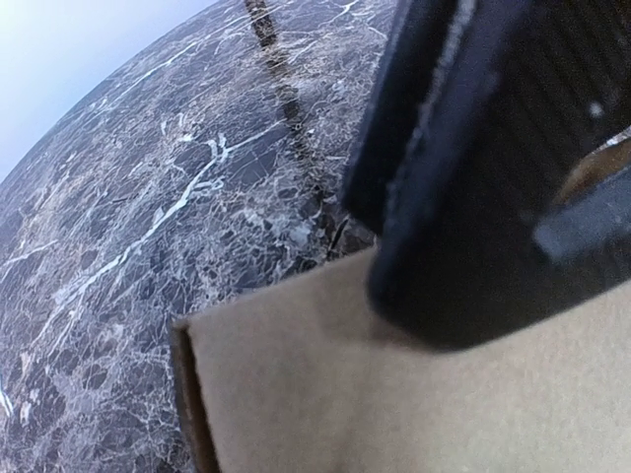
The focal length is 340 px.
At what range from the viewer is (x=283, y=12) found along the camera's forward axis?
0.370 meters

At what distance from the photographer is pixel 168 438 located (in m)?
0.119

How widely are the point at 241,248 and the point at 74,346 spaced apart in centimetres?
11.7

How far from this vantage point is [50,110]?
38.9cm

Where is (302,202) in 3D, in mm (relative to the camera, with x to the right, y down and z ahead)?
(-2, -18, 174)

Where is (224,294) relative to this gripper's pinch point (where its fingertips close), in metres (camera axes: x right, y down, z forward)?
(-0.041, -0.028, 0.062)

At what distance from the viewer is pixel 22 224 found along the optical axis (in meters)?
0.250

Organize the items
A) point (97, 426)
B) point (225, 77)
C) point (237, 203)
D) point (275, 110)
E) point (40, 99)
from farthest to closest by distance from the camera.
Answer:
point (40, 99) > point (225, 77) > point (275, 110) > point (237, 203) > point (97, 426)

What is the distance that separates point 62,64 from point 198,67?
0.898ft

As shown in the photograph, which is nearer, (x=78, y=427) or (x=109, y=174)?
(x=78, y=427)

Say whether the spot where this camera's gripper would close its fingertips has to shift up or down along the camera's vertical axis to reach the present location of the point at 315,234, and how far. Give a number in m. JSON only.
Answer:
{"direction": "up", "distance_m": 0.056}

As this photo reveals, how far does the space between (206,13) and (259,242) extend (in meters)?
0.518

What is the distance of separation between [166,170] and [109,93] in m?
0.259

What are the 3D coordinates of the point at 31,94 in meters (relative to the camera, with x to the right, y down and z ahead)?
(-0.408, -0.213, 0.352)

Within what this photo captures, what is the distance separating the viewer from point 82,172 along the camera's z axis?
0.262 metres

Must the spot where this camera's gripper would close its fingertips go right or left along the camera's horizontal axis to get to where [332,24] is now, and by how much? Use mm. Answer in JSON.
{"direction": "right", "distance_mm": 25}

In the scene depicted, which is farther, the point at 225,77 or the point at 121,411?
the point at 225,77

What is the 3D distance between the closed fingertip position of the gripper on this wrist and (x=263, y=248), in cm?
8.9

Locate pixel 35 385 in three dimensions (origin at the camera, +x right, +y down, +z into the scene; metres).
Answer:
(-0.165, 0.090, 0.146)

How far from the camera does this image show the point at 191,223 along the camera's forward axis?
0.185 metres

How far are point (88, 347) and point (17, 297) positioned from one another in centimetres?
11.4

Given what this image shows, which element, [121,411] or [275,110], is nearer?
[121,411]

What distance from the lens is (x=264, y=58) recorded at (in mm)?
289

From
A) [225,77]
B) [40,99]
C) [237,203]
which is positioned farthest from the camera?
[40,99]

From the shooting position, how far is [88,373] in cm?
14.4

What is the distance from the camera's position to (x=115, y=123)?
29.9 centimetres

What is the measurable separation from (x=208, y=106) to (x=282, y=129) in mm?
88
